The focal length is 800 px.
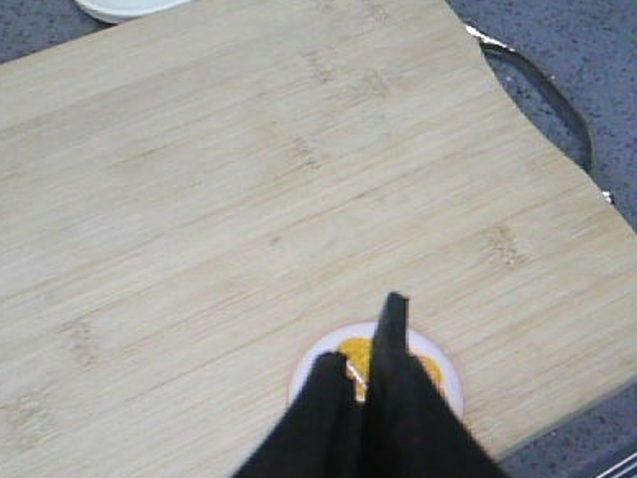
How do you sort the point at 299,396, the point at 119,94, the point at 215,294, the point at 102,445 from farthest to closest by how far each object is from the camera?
the point at 119,94 → the point at 215,294 → the point at 102,445 → the point at 299,396

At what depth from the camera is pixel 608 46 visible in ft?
1.214

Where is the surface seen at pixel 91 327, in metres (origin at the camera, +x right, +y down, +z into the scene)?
(-0.079, 0.031, 0.289)

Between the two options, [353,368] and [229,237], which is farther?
[229,237]

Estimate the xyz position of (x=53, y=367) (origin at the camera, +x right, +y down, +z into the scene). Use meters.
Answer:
(-0.089, 0.043, 0.282)

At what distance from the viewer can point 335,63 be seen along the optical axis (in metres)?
0.350

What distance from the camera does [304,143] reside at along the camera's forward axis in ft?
1.076

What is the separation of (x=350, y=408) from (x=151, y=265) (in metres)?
0.196

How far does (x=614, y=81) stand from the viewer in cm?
35.9

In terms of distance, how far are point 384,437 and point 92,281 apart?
21.1 cm

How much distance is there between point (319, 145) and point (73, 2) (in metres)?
0.154

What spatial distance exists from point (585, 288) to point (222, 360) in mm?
133

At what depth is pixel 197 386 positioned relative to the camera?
27.6 cm

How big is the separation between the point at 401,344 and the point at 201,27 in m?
0.274

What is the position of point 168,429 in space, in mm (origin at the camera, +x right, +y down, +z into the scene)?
(-49, 62, 269)

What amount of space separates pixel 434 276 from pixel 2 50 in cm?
22.7

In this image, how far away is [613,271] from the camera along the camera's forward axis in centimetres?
29.2

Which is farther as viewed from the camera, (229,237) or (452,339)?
(229,237)

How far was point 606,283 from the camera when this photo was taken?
0.290 metres

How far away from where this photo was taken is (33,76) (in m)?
0.349

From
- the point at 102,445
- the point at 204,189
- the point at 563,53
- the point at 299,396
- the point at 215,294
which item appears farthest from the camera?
the point at 563,53

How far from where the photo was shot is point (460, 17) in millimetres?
382

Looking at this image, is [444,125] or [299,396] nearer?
[299,396]
